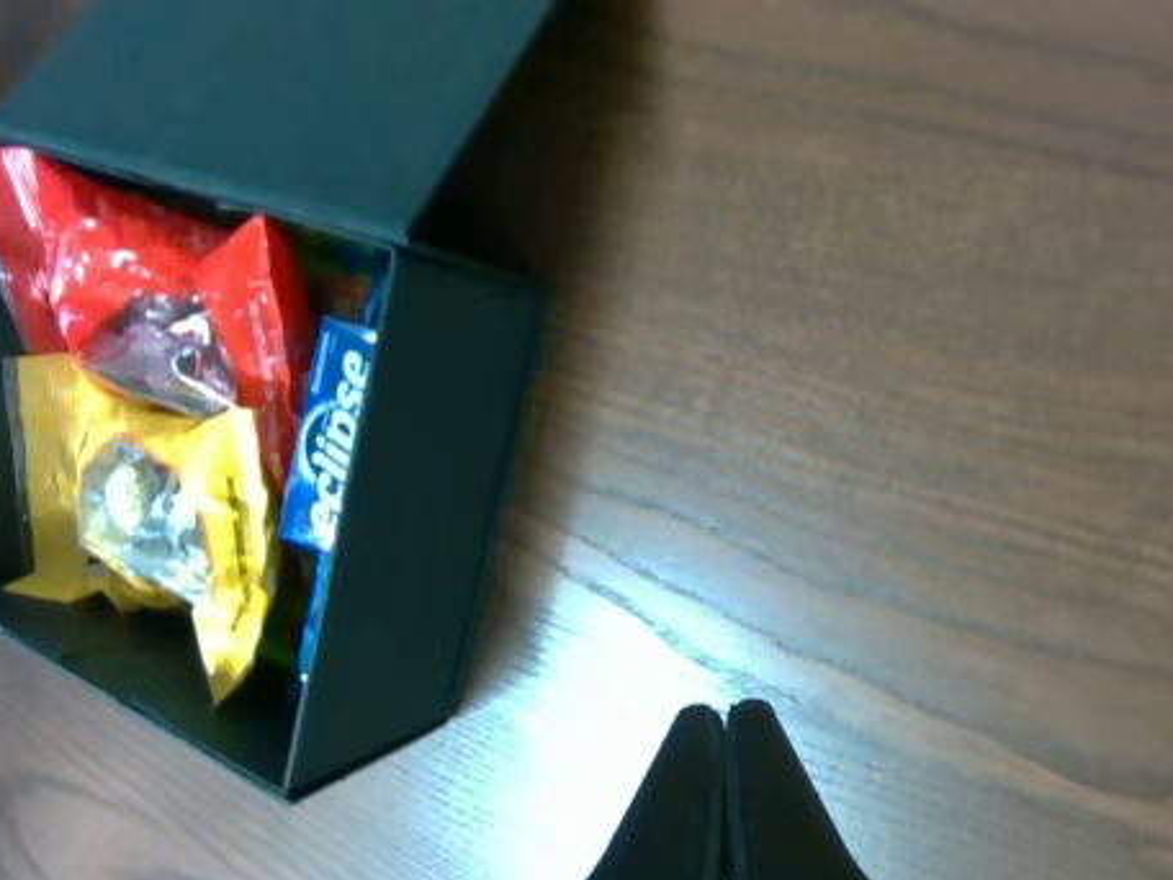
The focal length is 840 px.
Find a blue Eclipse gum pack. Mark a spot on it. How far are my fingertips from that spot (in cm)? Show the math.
Where the fingertips would meet: at (711, 766), depth ≈ 9.5 cm
Blue Eclipse gum pack: at (335, 397), depth ≈ 27.1 cm
Forward = object depth - fingertip depth = 27.1 - 9.5 = 17.6 cm
Right of the fingertips ≈ -12.3 cm
Down from the fingertips ≈ -5.5 cm
Total distance = sqrt(forward^2 + right^2 + down^2) = sqrt(17.6^2 + (-12.3)^2 + (-5.5)^2) = 22.2 cm
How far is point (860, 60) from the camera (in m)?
0.27
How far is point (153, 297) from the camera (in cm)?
29.9
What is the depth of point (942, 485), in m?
0.27
